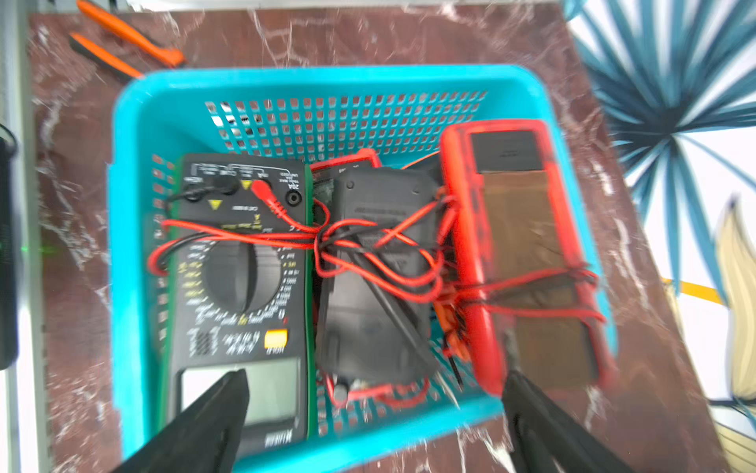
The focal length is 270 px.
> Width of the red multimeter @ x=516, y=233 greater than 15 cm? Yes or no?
no
